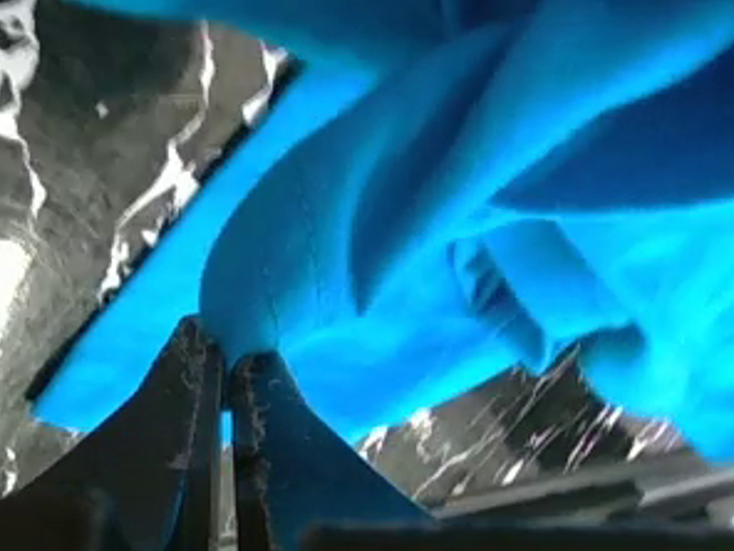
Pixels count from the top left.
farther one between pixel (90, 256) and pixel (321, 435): pixel (90, 256)
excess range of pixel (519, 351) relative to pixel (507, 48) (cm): 13.1
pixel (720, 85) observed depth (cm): 15.9
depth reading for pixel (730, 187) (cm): 15.6
